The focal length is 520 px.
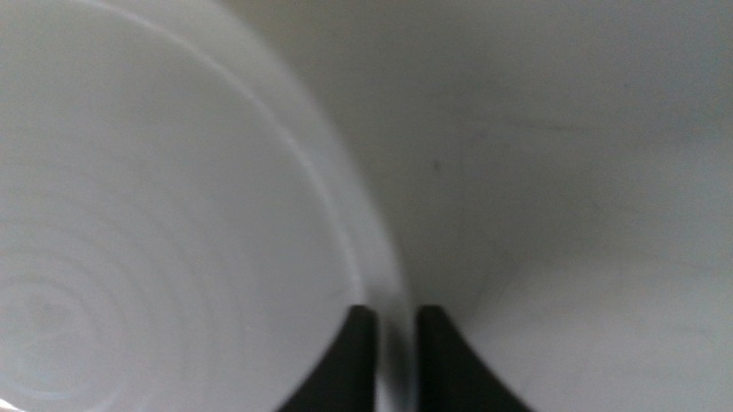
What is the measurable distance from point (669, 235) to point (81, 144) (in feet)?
0.485

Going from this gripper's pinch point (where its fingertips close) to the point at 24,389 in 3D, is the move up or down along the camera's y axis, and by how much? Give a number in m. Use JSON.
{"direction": "down", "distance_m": 0.020}

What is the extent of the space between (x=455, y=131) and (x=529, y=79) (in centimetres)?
2.2

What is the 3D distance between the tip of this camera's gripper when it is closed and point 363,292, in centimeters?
2.0

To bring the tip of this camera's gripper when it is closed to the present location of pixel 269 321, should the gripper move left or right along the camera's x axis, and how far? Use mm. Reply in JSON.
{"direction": "left", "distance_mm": 32}

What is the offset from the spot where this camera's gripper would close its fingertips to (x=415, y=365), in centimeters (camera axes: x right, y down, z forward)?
(0.5, 0.8, 1.0)

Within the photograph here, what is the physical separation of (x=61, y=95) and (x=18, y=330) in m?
0.066

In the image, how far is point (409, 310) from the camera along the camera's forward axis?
0.136 meters

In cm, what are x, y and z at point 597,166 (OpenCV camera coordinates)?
(5.7, -1.0, 12.9)

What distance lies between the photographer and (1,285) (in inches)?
5.53

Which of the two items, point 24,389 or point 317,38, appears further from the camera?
point 24,389

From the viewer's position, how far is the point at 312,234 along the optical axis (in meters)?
0.133

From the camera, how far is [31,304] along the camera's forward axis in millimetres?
141

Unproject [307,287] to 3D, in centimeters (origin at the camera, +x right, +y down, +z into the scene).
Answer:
(-1.5, 2.1, 13.5)

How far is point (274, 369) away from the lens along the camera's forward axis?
0.139m

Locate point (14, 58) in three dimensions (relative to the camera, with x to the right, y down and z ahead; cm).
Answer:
(-8.8, -3.7, 12.9)

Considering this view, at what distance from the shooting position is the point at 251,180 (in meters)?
0.131

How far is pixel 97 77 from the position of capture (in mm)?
129

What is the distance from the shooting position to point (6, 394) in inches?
5.77

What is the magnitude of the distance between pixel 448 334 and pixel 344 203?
0.153ft

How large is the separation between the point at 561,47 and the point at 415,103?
0.037m

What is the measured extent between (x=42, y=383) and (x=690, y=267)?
0.175m

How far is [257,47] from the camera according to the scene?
12.8 cm
